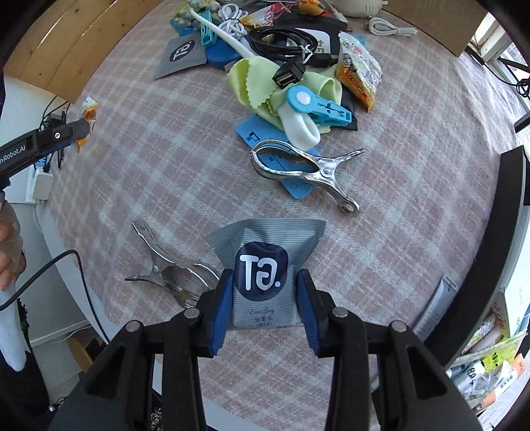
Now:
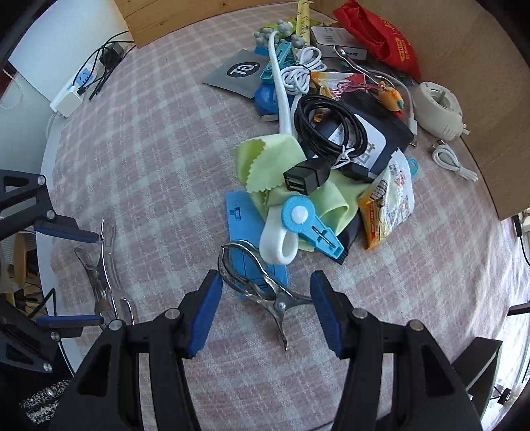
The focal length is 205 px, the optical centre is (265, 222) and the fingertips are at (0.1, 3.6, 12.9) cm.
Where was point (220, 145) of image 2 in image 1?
[204, 106]
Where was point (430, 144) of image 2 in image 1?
[363, 24]
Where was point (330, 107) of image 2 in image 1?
[273, 31]
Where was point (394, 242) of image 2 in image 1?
[384, 98]
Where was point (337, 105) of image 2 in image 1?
[277, 27]
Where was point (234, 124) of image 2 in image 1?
[204, 87]
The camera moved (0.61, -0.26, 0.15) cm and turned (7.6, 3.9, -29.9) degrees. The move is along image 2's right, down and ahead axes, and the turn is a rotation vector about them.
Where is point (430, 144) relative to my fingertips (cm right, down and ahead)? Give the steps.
Match in image 1: (363, 24)
Lens distortion: too large to triangulate
Estimated depth ~ 15.3 cm
Right of the camera ~ 17.7 cm
Down from the camera ~ -8.3 cm
From the fingertips = (right, down, depth) - fingertips = (17.7, -8.3, 15.3) - (0.1, 3.6, 12.9) = (17.6, -11.9, 2.4) cm
Is that point where the fingertips would close? no
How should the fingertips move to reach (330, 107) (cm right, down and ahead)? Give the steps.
Match in image 1: (273, 31)
Lens distortion: too large to triangulate
Estimated depth ~ 14.4 cm
Right of the camera ~ 5.5 cm
Down from the camera ~ -9.5 cm
From the fingertips = (right, down, depth) - fingertips = (5.5, -9.5, 14.4) - (0.1, 3.6, 12.9) = (5.4, -13.1, 1.5) cm
Is that point where the fingertips would close? no
